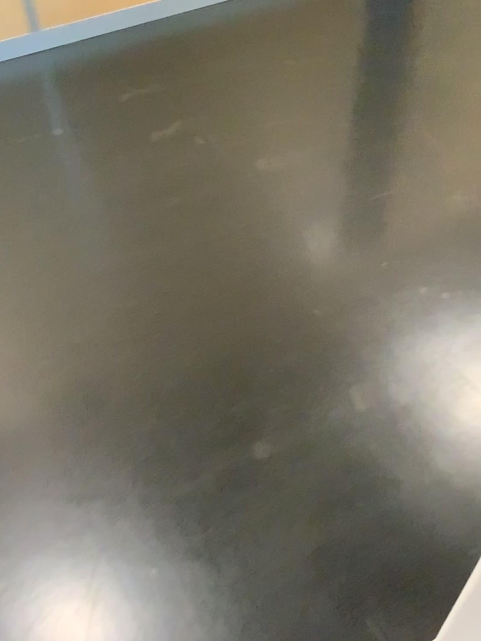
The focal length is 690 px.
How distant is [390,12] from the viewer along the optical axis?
2.98 m

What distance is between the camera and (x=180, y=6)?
9.68 ft

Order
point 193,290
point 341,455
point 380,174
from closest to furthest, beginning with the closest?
point 341,455, point 193,290, point 380,174

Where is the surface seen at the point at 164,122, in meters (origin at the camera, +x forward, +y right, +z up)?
(2.39, -0.27, 0.70)

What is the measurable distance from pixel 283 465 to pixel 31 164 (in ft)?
4.49

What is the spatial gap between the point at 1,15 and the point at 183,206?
4.11 ft

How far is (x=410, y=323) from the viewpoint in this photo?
68.0 inches

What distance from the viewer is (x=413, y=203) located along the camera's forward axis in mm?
2056

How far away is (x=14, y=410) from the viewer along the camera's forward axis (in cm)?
156

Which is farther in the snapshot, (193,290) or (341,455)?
(193,290)

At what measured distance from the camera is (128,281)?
184cm

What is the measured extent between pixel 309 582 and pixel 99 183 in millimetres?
1379

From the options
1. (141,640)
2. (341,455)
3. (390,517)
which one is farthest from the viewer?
(341,455)

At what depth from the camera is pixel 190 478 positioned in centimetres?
144

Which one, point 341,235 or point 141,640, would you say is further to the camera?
point 341,235

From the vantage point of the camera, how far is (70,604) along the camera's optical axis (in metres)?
1.27

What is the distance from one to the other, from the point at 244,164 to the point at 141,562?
4.35ft

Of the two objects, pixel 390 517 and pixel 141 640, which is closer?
pixel 141 640

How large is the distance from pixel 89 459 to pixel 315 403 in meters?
0.51

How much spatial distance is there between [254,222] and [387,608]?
3.67ft

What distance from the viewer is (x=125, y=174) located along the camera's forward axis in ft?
7.17

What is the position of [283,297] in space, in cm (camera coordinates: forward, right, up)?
(179, 11, 6)

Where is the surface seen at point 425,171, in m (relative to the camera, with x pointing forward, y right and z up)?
(2.17, 0.59, 0.47)
